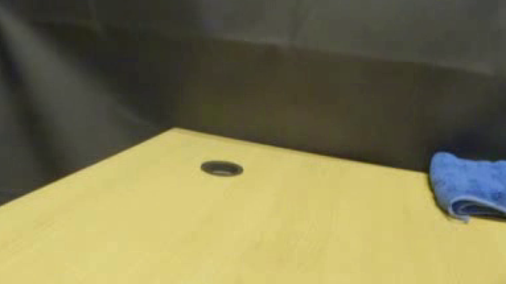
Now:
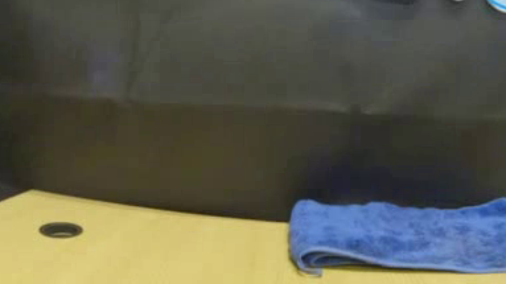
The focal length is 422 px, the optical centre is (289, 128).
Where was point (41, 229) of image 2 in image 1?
[202, 166]
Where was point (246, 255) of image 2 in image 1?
[397, 201]
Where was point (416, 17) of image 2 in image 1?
out of view
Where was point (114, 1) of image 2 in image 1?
out of view
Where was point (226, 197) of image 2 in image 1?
[374, 146]
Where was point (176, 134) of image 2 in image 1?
[335, 83]
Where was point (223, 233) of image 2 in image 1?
[372, 178]
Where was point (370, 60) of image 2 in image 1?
out of view
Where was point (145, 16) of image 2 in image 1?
out of view
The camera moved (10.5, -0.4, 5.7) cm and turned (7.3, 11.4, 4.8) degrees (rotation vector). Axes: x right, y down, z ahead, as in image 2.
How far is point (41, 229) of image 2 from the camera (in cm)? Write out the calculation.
Same point in image 1: (202, 166)
Lens distortion: too large to triangulate
Depth ≈ 49.2 cm
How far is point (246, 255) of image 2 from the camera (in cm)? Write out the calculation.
Same point in image 1: (397, 201)
Lens distortion: too large to triangulate
Depth ≈ 50.5 cm
